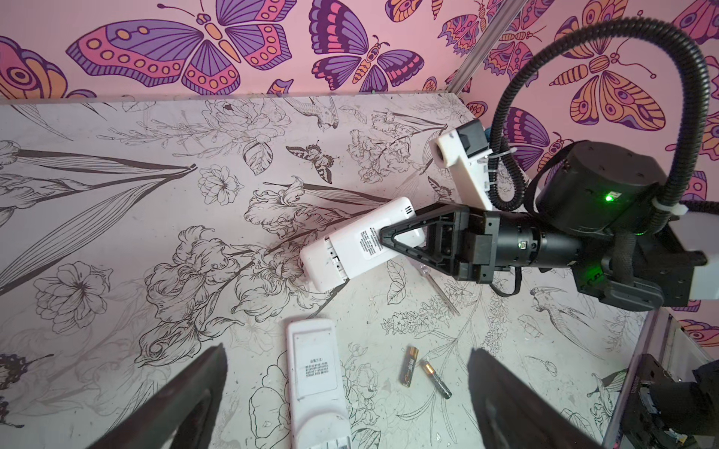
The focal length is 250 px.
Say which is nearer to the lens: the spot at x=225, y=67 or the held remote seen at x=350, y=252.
The held remote seen at x=350, y=252.
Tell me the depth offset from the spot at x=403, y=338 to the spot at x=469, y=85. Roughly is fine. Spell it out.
Forty-nine centimetres.
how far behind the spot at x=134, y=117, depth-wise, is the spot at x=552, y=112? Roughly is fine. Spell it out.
Thirty-one centimetres.
